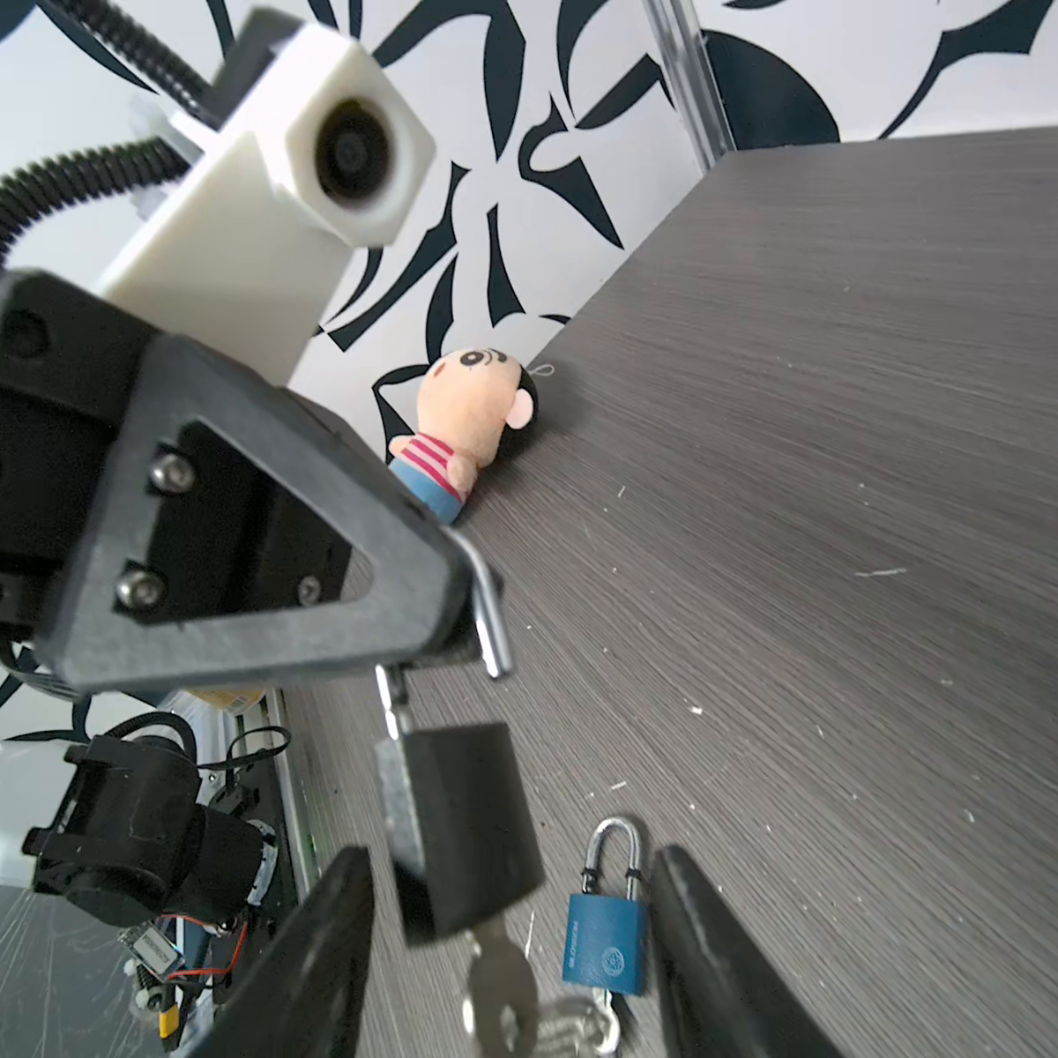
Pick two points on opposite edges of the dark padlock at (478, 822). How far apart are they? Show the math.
True size ≈ 2.1 cm
Edges: (388, 838), (530, 813)
Apparent size = √((530 − 388)² + (838 − 813)²) = 144 px
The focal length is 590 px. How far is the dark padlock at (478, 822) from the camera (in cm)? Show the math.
Distance = focal length × true size / apparent size = 590 × 2.1 / 144 = 8.6 cm
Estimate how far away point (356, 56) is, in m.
0.12
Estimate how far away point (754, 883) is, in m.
0.26
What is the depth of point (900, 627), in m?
0.29
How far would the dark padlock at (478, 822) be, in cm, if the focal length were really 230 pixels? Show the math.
Distance = focal length × true size / apparent size = 230 × 2.1 / 144 = 3.4 cm
